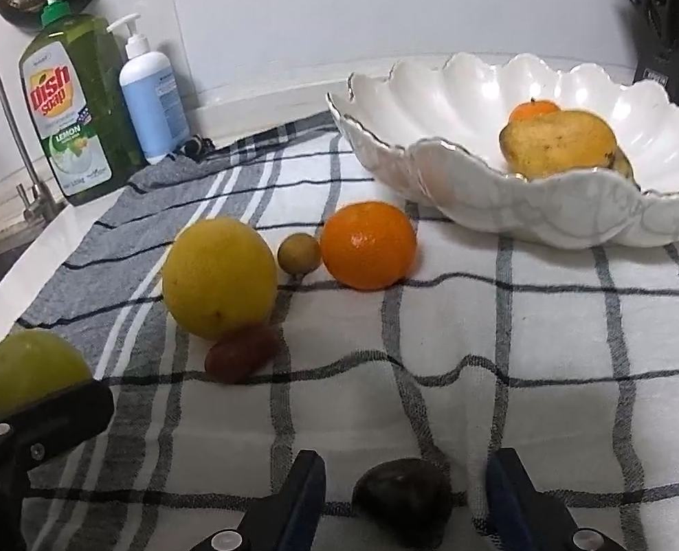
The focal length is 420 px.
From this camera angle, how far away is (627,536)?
0.091 meters

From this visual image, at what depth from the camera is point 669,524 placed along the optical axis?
0.088 metres

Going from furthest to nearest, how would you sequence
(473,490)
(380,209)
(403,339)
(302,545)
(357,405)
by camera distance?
1. (380,209)
2. (403,339)
3. (357,405)
4. (473,490)
5. (302,545)

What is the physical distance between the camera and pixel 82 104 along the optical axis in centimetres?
37.1

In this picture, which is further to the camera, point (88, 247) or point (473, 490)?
point (88, 247)

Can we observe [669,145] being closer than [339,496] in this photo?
No

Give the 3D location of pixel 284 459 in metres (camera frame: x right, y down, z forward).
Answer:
(-0.021, 0.065, 0.142)

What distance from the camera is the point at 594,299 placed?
17.6 cm

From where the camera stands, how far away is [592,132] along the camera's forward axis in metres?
0.221

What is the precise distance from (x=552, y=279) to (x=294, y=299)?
129 millimetres

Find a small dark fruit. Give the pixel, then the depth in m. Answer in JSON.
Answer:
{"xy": [403, 498], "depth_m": 0.106}

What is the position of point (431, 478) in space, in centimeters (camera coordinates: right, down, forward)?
(2.6, 5.9, 11.1)

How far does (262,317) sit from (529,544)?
14.5 cm

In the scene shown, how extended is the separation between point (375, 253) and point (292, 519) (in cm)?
13.0

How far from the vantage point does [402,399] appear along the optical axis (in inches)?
6.03

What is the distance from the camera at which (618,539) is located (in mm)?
91

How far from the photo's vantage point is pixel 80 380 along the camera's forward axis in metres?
0.127

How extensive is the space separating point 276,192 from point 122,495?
23.7 cm
